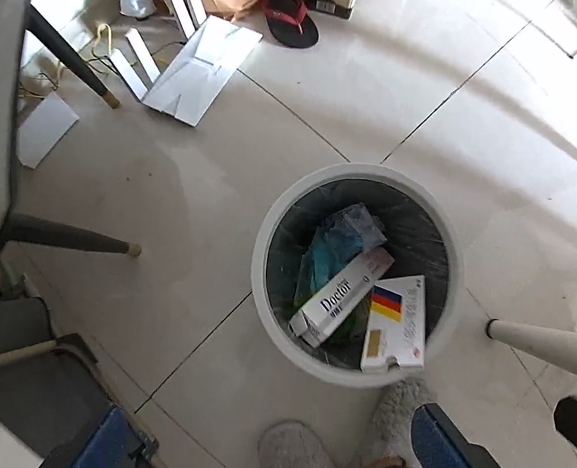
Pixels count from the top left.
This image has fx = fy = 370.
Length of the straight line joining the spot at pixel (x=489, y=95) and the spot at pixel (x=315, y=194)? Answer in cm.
55.3 centimetres
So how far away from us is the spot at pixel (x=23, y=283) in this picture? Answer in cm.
57.7 centimetres
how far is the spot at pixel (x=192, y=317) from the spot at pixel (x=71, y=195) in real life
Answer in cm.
34.1 centimetres
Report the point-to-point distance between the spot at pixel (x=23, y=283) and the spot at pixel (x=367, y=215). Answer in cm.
64.0 centimetres
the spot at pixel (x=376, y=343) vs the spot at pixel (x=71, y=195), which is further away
The spot at pixel (x=71, y=195)
